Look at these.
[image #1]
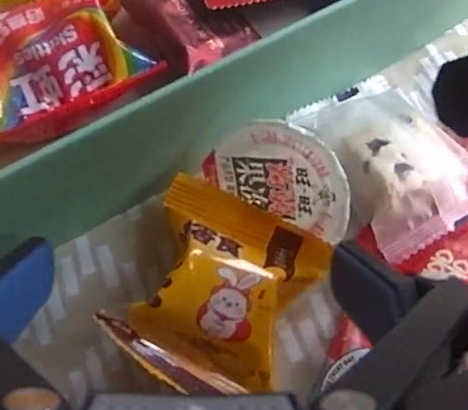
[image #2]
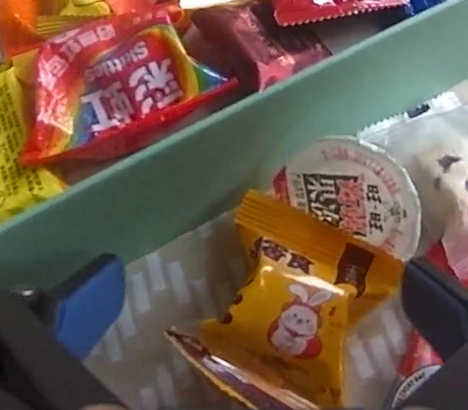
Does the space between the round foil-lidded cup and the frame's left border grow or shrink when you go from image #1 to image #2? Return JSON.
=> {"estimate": "grow"}
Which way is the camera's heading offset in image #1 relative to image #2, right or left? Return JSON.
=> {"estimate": "right"}
